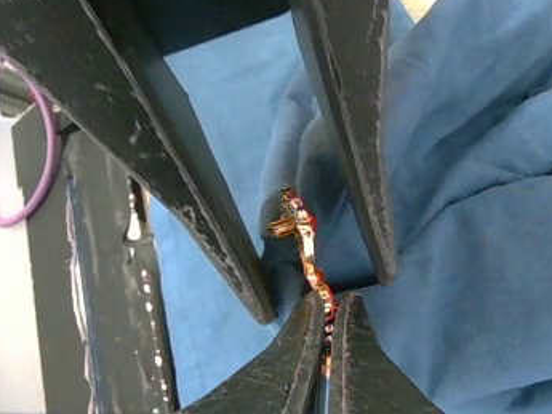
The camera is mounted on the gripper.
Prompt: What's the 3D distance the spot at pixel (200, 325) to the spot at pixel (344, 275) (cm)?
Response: roughly 23.4 centimetres

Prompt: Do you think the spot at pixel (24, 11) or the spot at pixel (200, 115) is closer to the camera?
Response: the spot at pixel (24, 11)

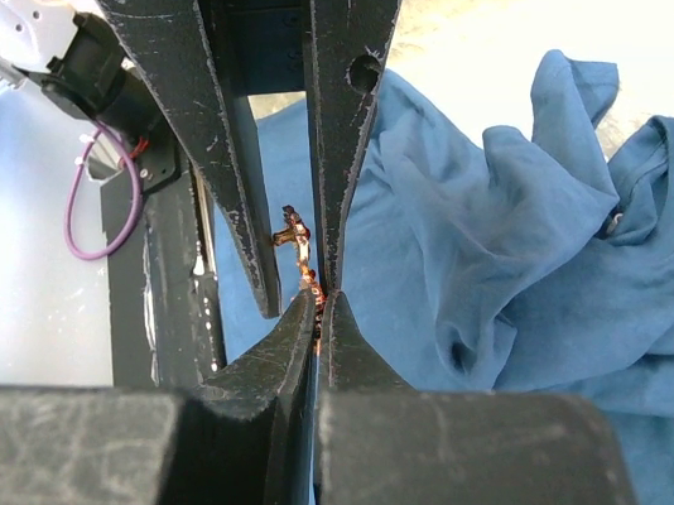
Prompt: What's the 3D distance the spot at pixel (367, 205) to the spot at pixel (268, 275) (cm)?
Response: roughly 26.5 centimetres

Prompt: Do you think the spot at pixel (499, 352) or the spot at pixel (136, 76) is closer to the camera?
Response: the spot at pixel (499, 352)

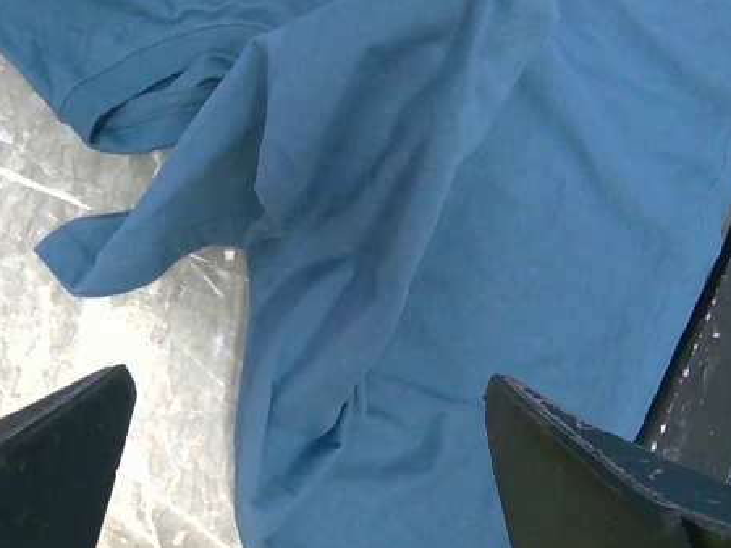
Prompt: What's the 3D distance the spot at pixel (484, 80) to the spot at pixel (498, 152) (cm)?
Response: roughly 13.9 centimetres

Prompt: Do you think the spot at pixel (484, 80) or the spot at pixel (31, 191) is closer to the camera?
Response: the spot at pixel (484, 80)

